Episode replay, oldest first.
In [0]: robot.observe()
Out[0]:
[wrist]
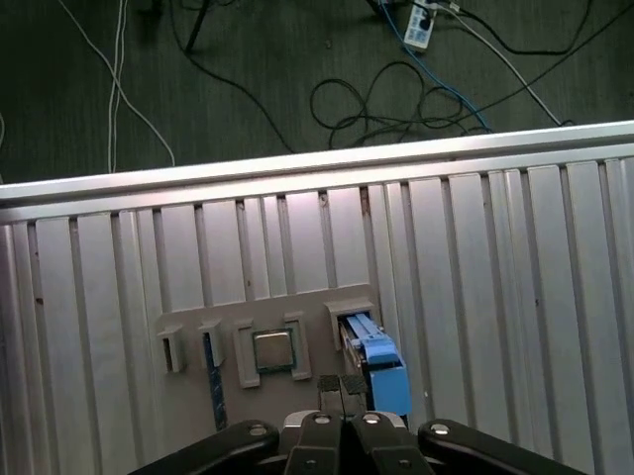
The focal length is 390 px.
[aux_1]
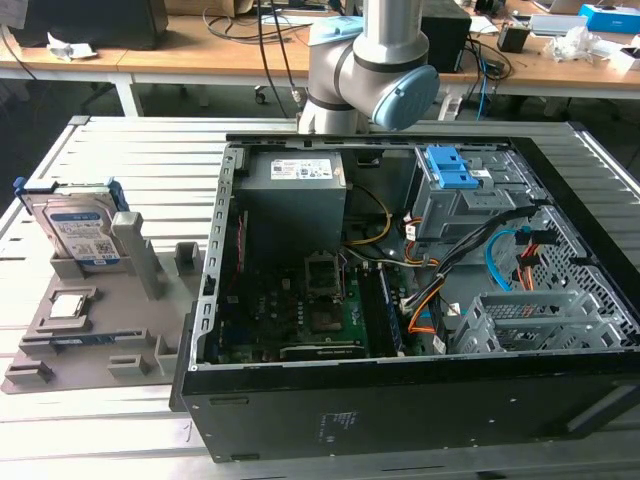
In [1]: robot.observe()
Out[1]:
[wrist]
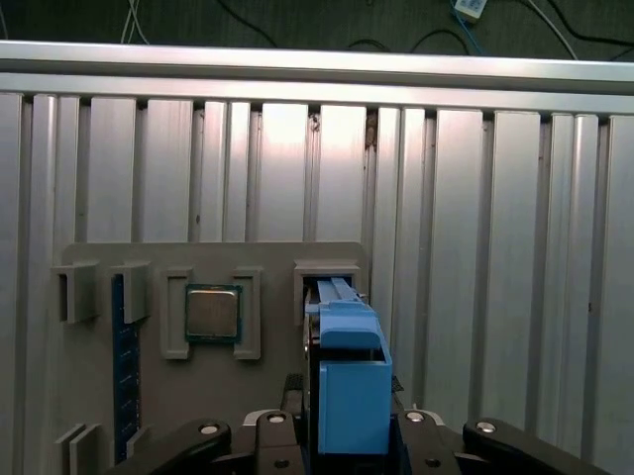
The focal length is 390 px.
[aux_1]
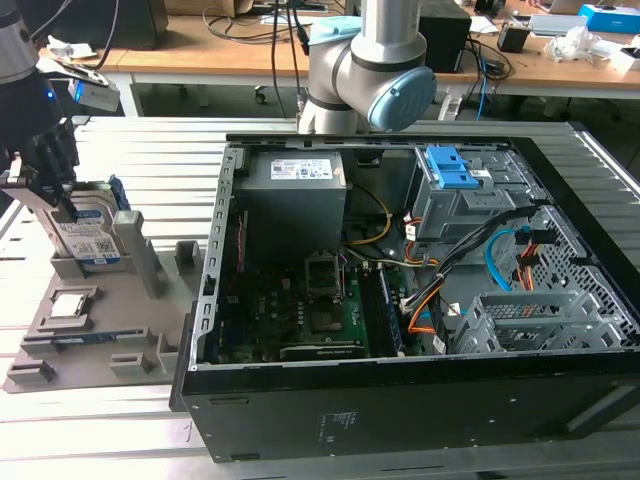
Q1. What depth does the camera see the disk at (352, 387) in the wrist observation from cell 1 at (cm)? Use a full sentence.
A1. Looking through the camera, the disk at (352, 387) in the wrist observation from cell 1 is about 11.2 centimeters away.

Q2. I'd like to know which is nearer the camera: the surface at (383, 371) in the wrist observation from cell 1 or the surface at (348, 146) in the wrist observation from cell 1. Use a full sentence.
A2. Of the surface at (348, 146) in the wrist observation from cell 1 and the surface at (383, 371) in the wrist observation from cell 1, the one nearer the lens is the surface at (383, 371) in the wrist observation from cell 1.

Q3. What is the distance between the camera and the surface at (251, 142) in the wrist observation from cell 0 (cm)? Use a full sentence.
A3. The surface at (251, 142) in the wrist observation from cell 0 appears at a camera distance of 121.3 centimeters.

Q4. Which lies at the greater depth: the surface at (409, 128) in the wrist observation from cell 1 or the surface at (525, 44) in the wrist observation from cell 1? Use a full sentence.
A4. Comparing how far the surface at (409, 128) in the wrist observation from cell 1 and the surface at (525, 44) in the wrist observation from cell 1 are from the camera, the farther is the surface at (525, 44) in the wrist observation from cell 1.

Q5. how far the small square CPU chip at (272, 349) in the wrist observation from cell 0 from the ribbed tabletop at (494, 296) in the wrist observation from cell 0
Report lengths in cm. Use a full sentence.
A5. The Euclidean distance from the small square CPU chip at (272, 349) in the wrist observation from cell 0 to the ribbed tabletop at (494, 296) in the wrist observation from cell 0 measures 22.1 centimeters.

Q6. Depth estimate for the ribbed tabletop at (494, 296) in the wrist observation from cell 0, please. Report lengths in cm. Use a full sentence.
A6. The ribbed tabletop at (494, 296) in the wrist observation from cell 0 is at a depth of 38.4 centimeters.

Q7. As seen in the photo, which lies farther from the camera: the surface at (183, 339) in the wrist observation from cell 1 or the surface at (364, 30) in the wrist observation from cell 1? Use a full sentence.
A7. Depth comparison of the surface at (183, 339) in the wrist observation from cell 1 and the surface at (364, 30) in the wrist observation from cell 1: the farther is the surface at (364, 30) in the wrist observation from cell 1.

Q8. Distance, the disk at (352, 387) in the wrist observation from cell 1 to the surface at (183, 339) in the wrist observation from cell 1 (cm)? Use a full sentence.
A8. Between the disk at (352, 387) in the wrist observation from cell 1 and the surface at (183, 339) in the wrist observation from cell 1, the distance is 17.4 centimeters.

